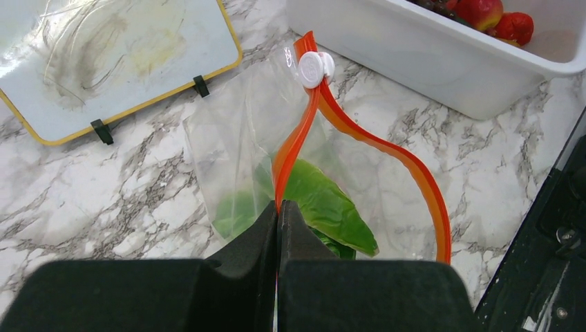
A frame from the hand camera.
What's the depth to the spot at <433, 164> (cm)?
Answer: 43.2 cm
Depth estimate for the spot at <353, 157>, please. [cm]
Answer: 43.1 cm
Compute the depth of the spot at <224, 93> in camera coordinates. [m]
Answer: 0.460 m
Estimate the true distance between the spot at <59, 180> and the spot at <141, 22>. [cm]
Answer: 23.6 cm
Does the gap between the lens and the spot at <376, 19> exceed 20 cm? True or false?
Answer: True
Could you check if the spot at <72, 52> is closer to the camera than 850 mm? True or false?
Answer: True
